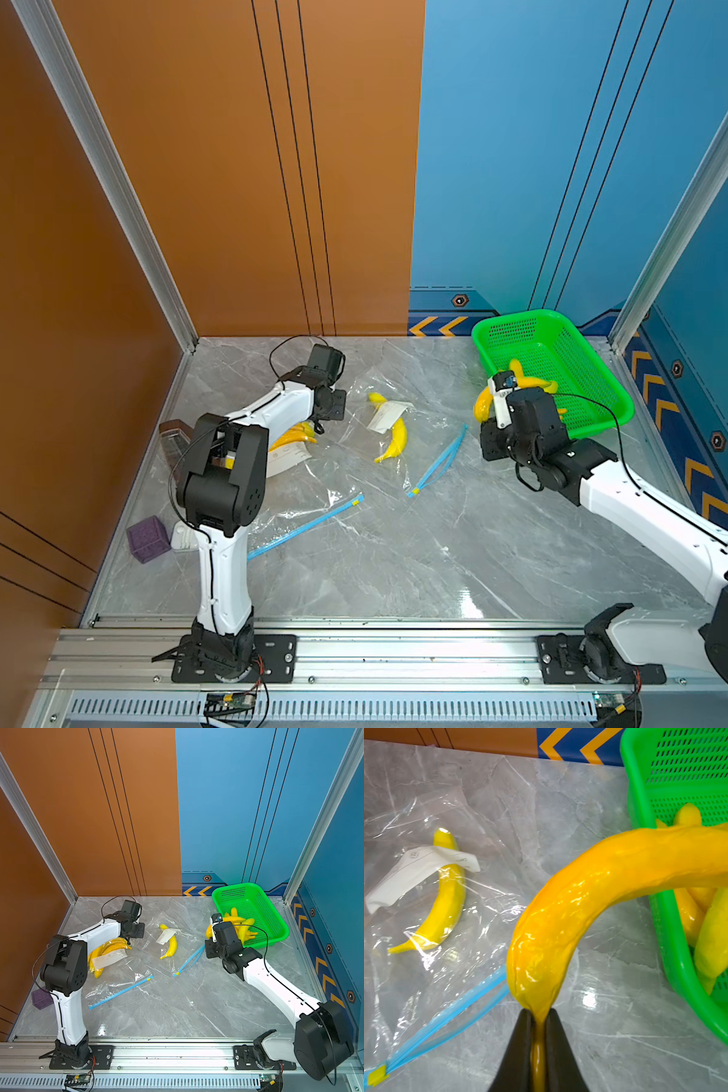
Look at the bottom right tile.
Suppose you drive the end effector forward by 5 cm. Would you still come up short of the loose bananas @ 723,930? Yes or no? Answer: Yes.
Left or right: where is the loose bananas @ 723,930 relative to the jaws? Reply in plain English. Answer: Relative to the end effector, the loose bananas @ 723,930 falls on the right.
